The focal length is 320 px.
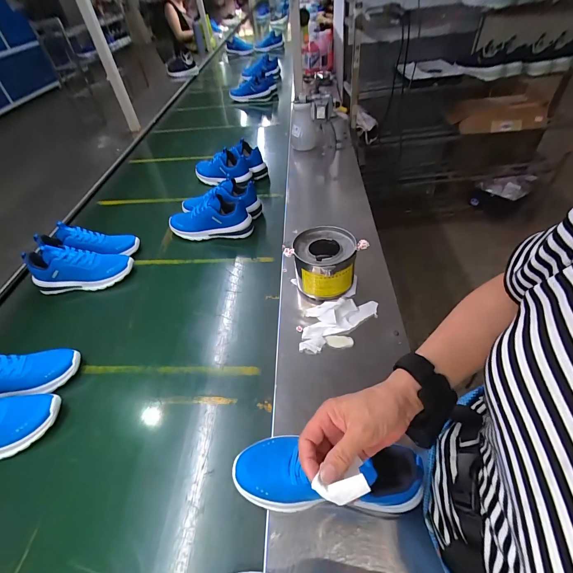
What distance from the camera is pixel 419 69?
4.655 feet

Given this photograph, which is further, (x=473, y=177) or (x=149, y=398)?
(x=473, y=177)

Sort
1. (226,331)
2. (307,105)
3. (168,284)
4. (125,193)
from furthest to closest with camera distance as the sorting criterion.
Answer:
(125,193) → (307,105) → (168,284) → (226,331)

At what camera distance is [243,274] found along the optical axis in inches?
33.36

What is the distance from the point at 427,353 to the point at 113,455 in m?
0.558

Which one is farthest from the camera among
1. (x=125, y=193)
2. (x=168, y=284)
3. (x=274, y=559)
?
(x=125, y=193)

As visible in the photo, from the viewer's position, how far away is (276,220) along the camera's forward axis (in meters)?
1.122

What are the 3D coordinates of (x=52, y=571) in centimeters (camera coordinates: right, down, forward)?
(-33.7, 40.9, 45.4)

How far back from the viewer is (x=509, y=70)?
50.32 inches

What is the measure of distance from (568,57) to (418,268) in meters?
1.028

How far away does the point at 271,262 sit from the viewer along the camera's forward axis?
0.881m

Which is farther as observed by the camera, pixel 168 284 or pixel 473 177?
pixel 473 177

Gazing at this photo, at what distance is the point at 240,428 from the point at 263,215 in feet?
2.311

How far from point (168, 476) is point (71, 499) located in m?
0.160

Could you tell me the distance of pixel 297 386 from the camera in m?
0.593

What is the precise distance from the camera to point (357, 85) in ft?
4.435

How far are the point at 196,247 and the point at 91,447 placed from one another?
590mm

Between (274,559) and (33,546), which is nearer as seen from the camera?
(274,559)

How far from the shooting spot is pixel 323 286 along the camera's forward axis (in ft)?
2.257

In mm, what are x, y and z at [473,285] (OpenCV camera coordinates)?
(993, -8, 1678)

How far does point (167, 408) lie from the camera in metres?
0.609

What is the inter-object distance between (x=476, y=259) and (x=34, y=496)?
193.1cm

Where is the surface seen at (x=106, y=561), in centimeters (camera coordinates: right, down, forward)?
(-26.0, 39.9, 45.7)
